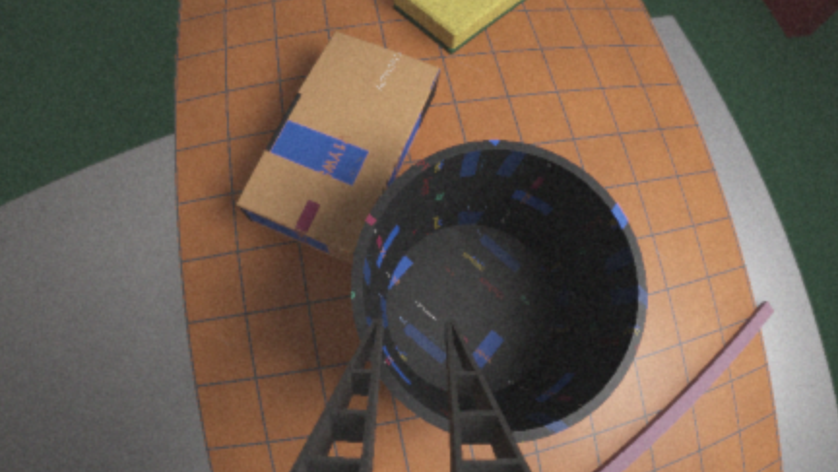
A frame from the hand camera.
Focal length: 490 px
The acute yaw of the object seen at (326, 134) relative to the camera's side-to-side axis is 68 degrees.
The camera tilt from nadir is 16 degrees.
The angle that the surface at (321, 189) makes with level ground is 0 degrees.
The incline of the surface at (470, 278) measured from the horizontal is 0 degrees.
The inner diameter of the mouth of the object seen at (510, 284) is 12.1 centimeters.
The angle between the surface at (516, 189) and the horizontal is 82 degrees.
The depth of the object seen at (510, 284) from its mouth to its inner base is 8.1 centimeters.
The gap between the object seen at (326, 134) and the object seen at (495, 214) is 1.2 centimeters.
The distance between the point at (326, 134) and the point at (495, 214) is 10.5 centimeters.
